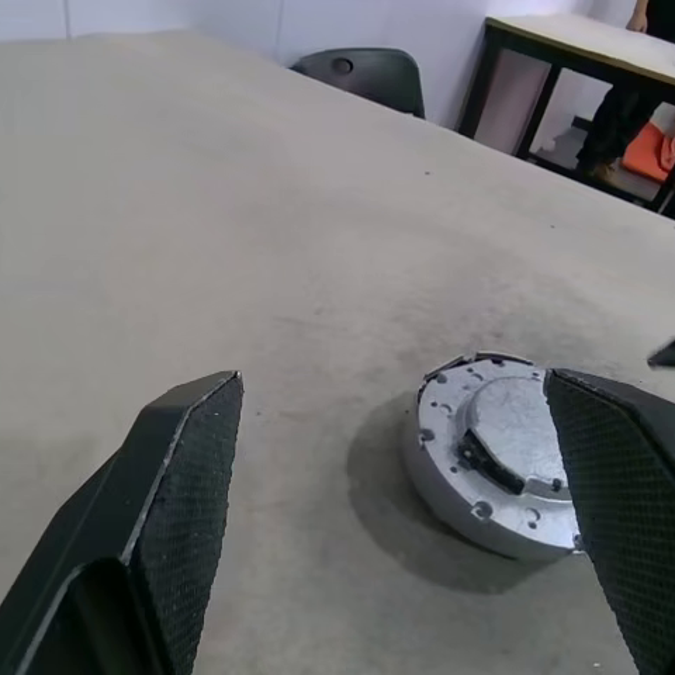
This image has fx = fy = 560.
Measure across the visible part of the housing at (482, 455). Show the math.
Real span ~ 8.2 cm
Edges: (461, 356), (504, 554)
Apparent span = sqrt((504 - 461)**2 + (554 - 356)**2) = 203 px
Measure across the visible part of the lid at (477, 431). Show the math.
Real span ~ 8.1 cm
Edges: (462, 357), (504, 554)
Apparent span = sqrt((504 - 462)**2 + (554 - 357)**2) = 201 px
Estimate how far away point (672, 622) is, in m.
0.066
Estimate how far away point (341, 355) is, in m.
0.270
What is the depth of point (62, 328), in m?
0.246
